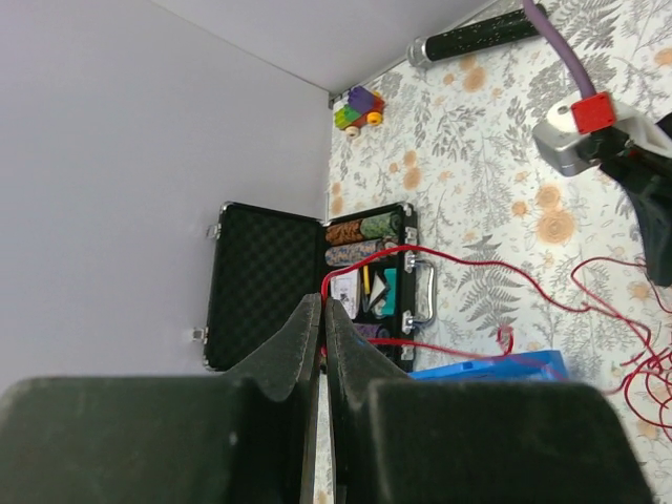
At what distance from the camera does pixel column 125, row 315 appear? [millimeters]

649 mm from the camera.

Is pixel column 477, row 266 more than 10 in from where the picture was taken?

Yes

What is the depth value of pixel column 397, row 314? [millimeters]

It's roughly 646 mm from the lens.

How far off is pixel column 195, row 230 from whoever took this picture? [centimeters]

That's 73.6 cm.

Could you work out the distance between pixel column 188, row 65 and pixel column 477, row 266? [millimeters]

~624 mm

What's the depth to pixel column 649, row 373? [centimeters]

The camera is 41.7 cm from pixel column 649, row 373.

